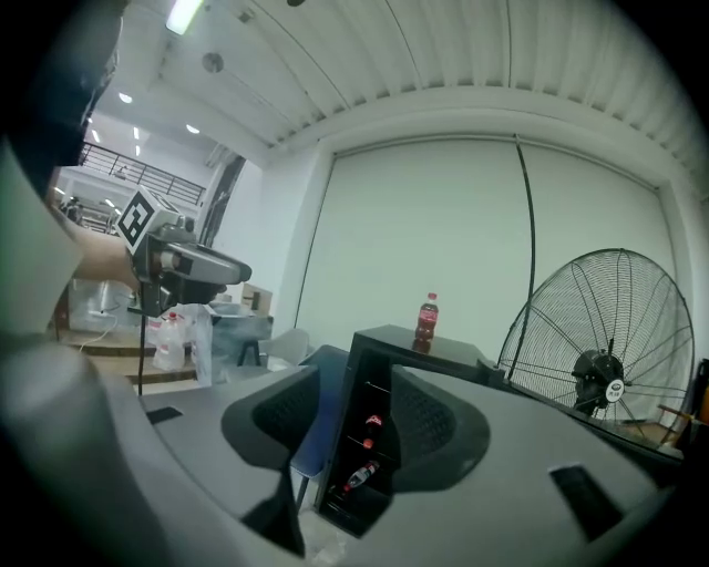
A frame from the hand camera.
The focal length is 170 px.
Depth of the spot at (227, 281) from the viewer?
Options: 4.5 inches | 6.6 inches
6.6 inches
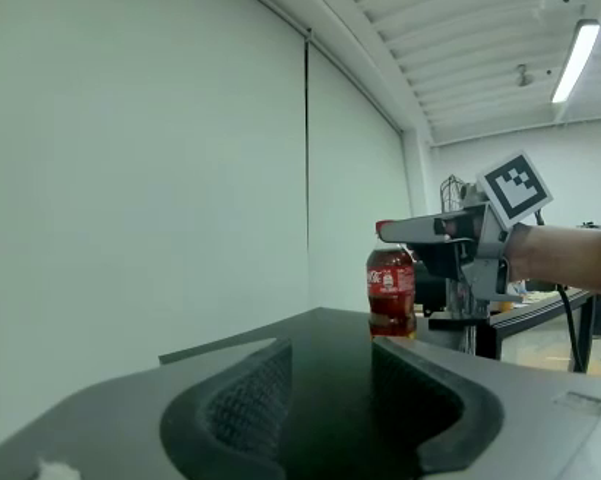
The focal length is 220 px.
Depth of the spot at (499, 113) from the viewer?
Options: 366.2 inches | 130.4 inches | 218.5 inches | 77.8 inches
77.8 inches
